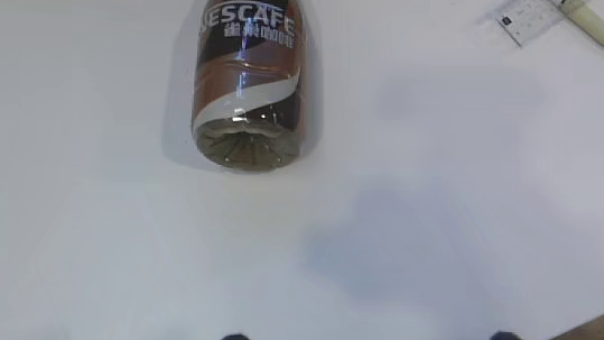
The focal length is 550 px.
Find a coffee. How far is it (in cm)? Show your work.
Position in the image: (248, 71)
Edges: (196, 69), (301, 76)
Size in the image = √((301 − 196)² + (76 − 69)²) = 105 px
Actual size ≈ 5.2 cm
Depth = focal length × actual size / size in the image = 550 × 5.2 / 105 = 27.2 cm
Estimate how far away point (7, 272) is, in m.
0.291
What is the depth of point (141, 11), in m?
0.337
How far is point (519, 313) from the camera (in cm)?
31.3
